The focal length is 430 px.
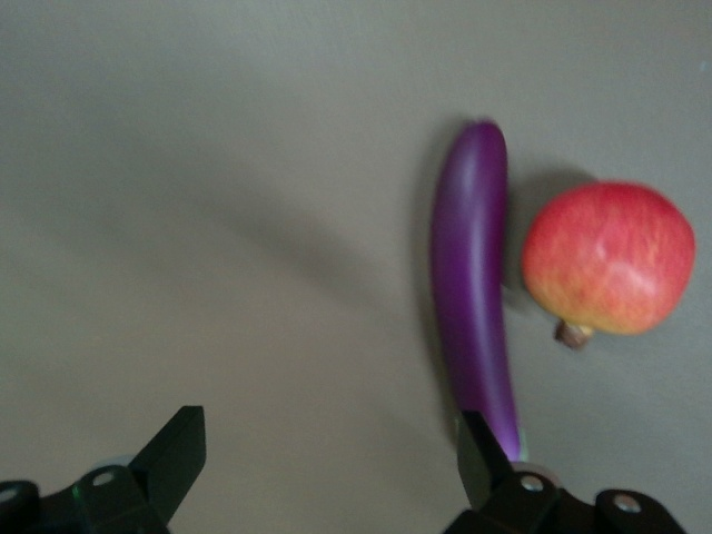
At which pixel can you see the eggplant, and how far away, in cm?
(474, 279), 22.1 cm

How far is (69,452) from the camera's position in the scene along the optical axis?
321 millimetres

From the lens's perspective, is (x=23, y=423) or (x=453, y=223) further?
(x=23, y=423)

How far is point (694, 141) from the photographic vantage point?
0.233 metres

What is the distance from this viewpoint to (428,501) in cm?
30.4

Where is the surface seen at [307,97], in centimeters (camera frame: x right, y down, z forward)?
(-3.0, -10.0, 24.7)

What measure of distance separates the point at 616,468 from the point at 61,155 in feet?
1.350

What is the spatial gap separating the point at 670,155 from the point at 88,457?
43.6cm

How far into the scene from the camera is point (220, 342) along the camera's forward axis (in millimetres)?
289

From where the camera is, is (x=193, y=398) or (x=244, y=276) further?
(x=193, y=398)

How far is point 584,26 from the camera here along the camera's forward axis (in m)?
0.225

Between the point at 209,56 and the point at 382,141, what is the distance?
111 millimetres

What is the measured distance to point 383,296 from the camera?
271 millimetres

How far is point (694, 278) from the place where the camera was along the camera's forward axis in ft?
0.818

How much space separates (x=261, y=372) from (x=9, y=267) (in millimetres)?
187

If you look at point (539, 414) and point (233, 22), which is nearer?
point (233, 22)

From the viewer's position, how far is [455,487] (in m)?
0.299

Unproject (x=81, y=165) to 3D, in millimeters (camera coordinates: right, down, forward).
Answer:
(-175, -67, 269)
